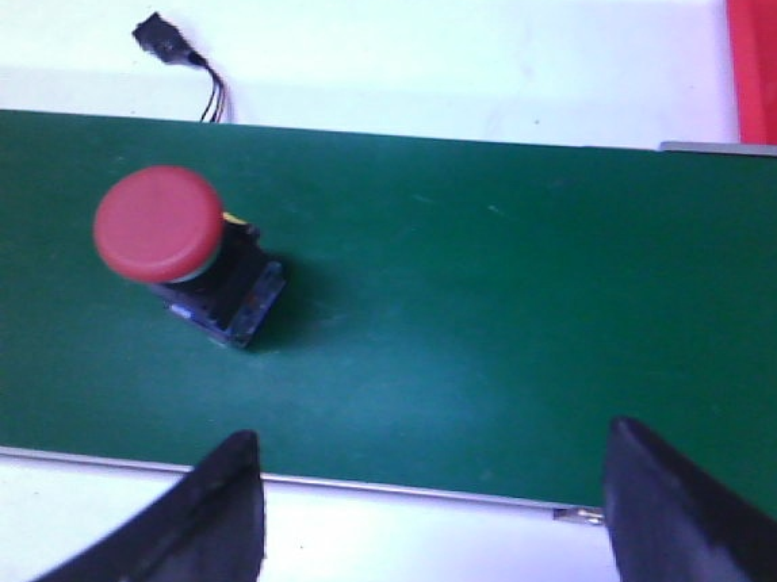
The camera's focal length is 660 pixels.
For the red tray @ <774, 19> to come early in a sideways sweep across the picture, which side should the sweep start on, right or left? Right
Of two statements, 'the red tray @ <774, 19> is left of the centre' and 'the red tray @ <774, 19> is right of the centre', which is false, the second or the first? The first
